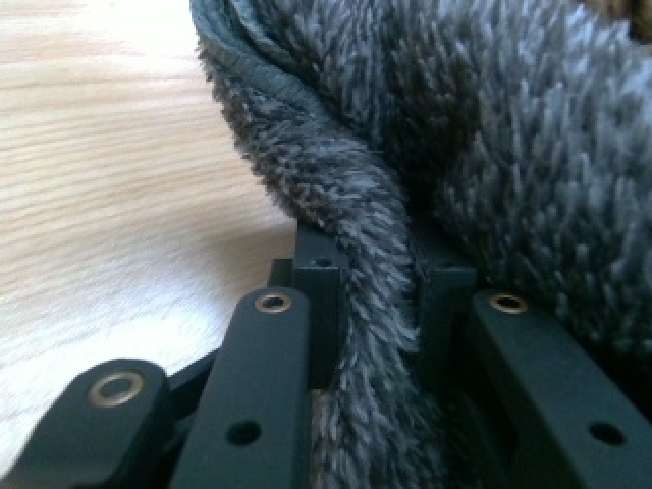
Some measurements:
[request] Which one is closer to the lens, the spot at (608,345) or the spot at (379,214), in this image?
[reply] The spot at (608,345).
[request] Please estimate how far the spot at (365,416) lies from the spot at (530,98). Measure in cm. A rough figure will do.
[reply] 6cm.
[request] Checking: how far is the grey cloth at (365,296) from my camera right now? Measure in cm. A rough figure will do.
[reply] 9cm.
